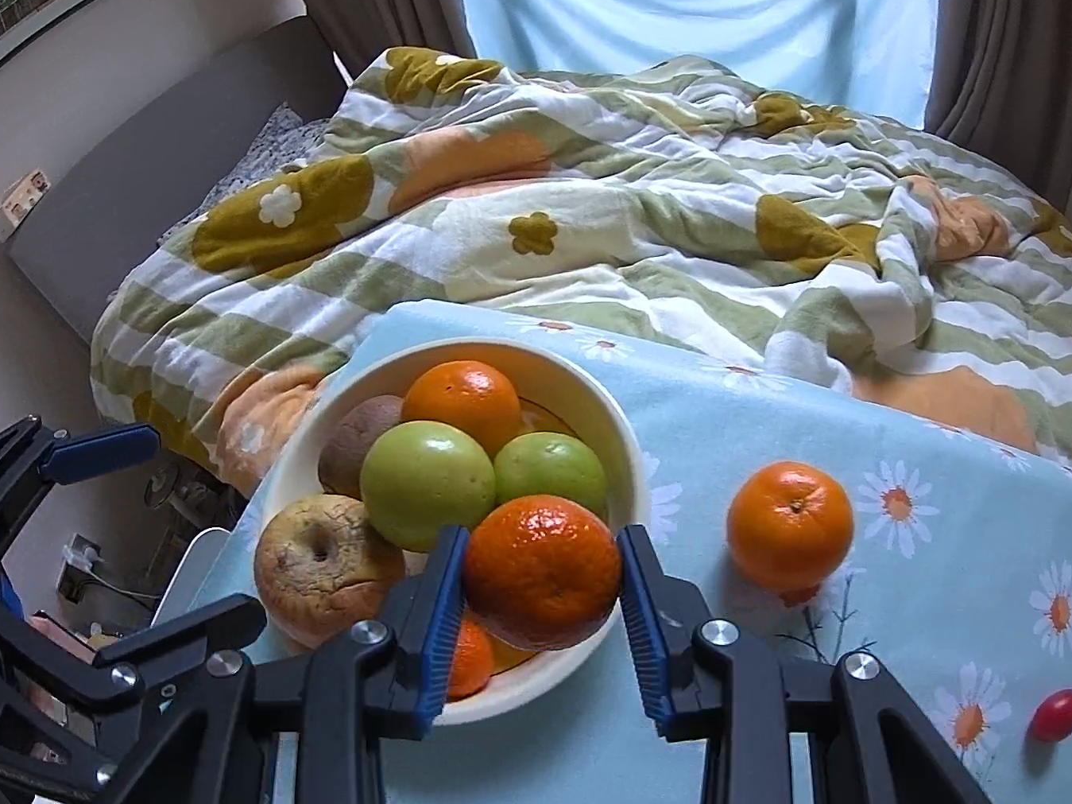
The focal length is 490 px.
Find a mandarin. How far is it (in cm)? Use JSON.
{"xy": [473, 397], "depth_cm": 22.7}
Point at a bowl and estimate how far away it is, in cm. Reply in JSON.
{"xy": [543, 379], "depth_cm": 25.8}
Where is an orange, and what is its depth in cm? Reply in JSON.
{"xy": [791, 522], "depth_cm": 17.4}
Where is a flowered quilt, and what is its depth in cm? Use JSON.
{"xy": [676, 203], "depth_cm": 59.3}
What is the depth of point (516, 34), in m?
1.12
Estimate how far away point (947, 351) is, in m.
0.44
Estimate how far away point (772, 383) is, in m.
0.27
